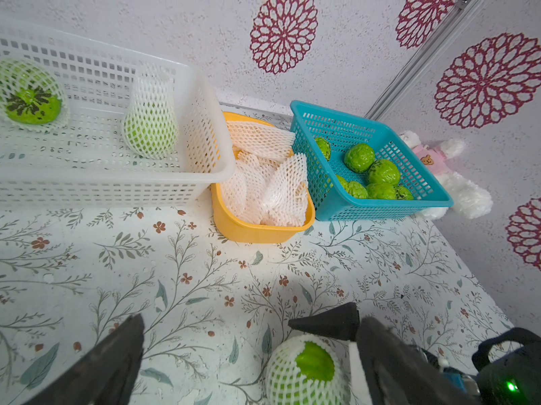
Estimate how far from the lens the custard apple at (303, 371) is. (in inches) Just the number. 8.7
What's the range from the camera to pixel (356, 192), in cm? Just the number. 46.8
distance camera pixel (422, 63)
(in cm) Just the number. 70.3
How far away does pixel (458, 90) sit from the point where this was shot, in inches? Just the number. 25.8
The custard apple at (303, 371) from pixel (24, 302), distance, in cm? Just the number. 27.8
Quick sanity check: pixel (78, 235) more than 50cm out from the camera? nope
